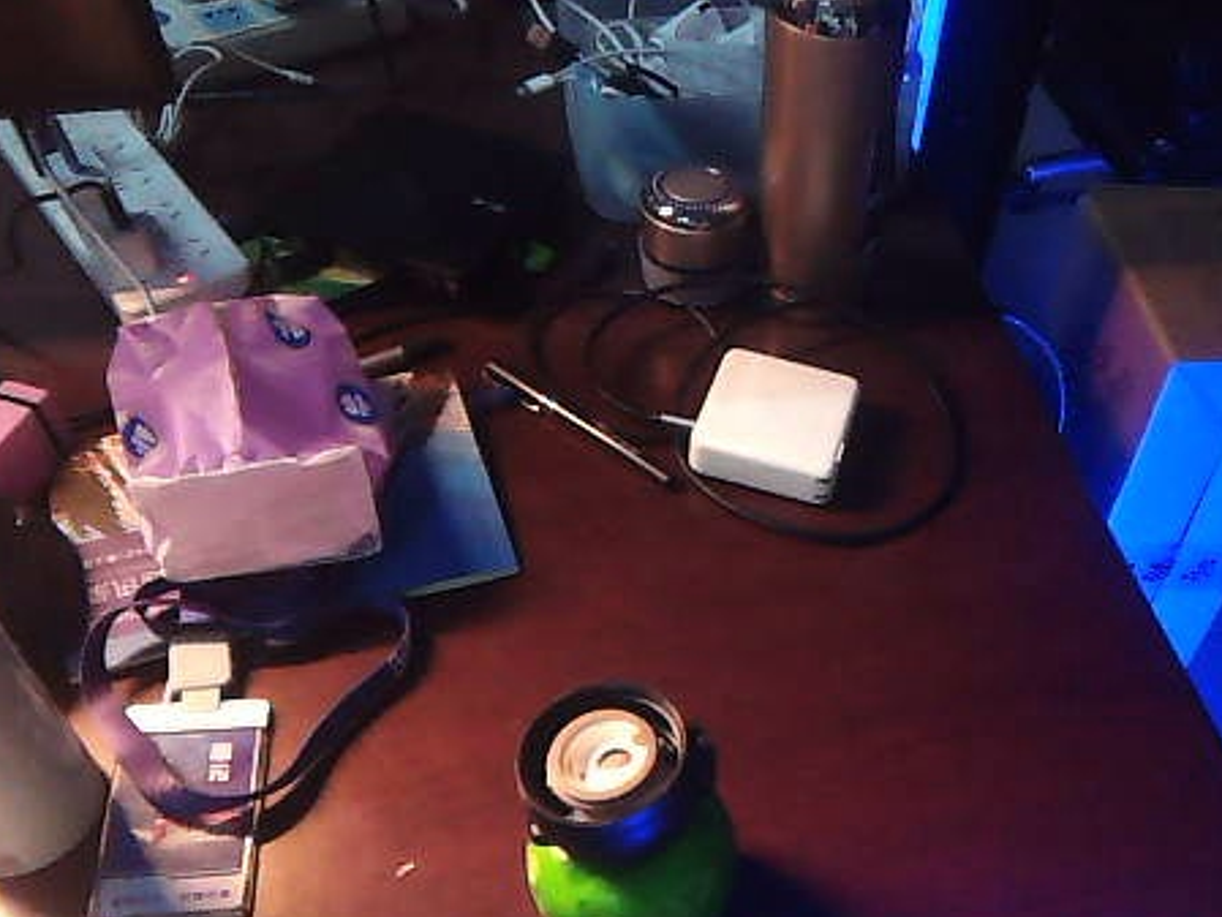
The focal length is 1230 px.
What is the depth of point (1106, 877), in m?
0.545
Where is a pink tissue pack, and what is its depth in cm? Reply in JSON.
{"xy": [254, 428], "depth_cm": 54.8}
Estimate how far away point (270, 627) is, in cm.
58.0
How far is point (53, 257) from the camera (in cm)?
74.9
